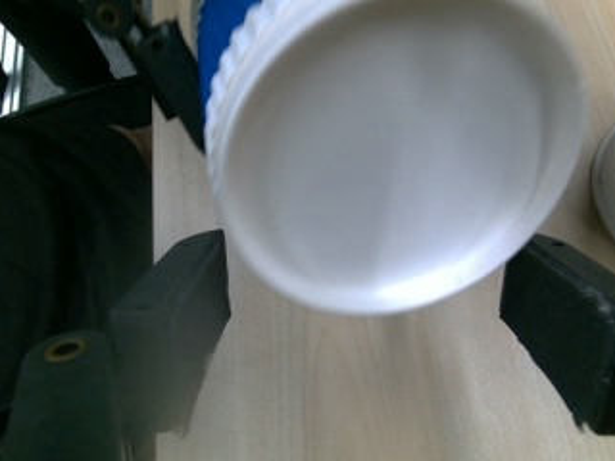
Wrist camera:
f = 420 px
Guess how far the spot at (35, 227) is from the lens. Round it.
Maybe 10in.
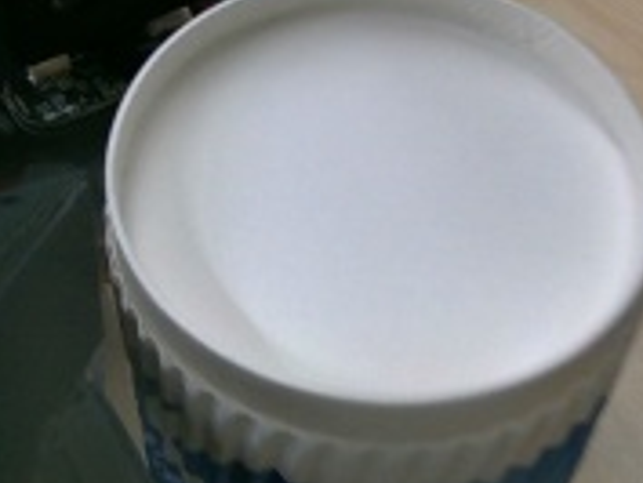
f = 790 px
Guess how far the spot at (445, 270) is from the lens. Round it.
Maybe 3in.
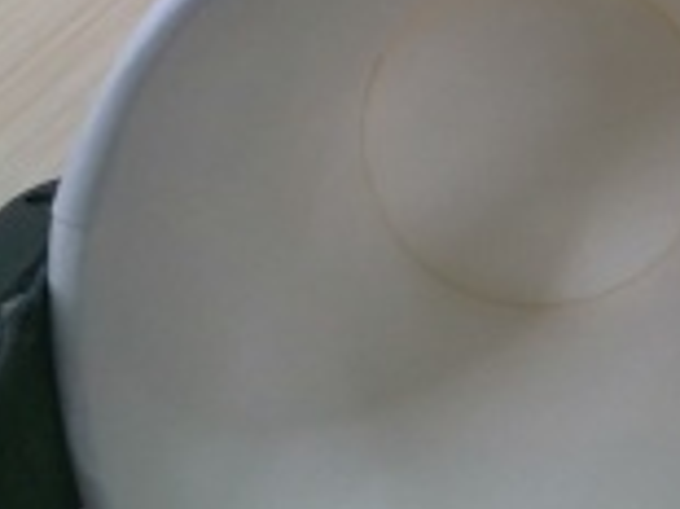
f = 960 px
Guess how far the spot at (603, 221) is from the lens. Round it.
Maybe 5in.
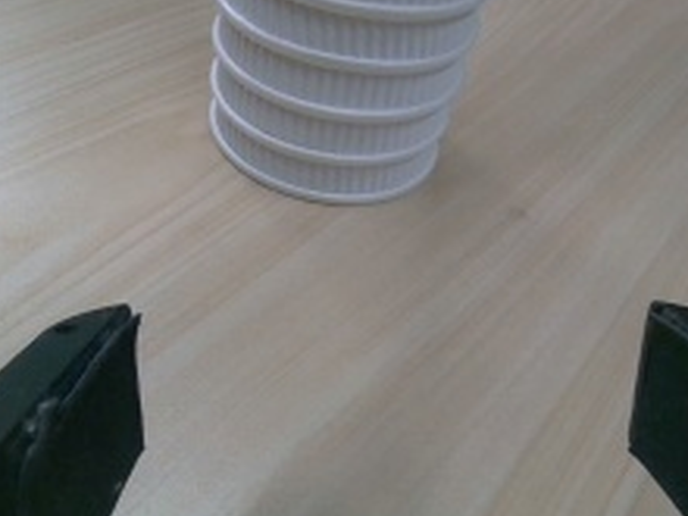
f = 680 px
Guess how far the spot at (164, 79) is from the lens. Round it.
Maybe 10in.
